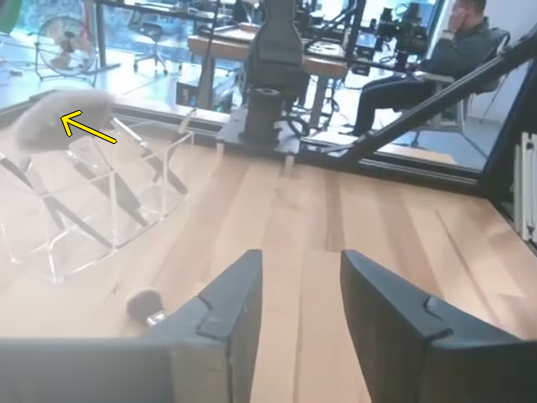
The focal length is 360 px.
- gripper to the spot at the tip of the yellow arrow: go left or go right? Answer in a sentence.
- Pretty sure it's left.
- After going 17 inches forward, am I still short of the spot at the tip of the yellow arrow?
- no
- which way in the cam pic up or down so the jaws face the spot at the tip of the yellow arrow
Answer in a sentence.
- Shift up, then it points at the spot at the tip of the yellow arrow.
